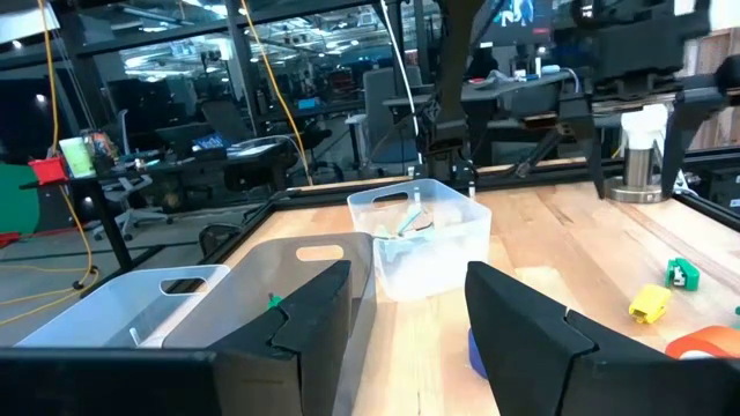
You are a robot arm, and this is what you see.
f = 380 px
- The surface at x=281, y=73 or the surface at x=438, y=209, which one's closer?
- the surface at x=438, y=209
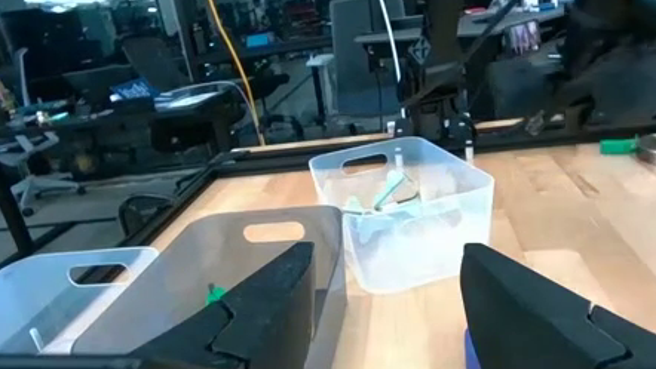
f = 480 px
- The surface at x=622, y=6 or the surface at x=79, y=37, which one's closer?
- the surface at x=622, y=6
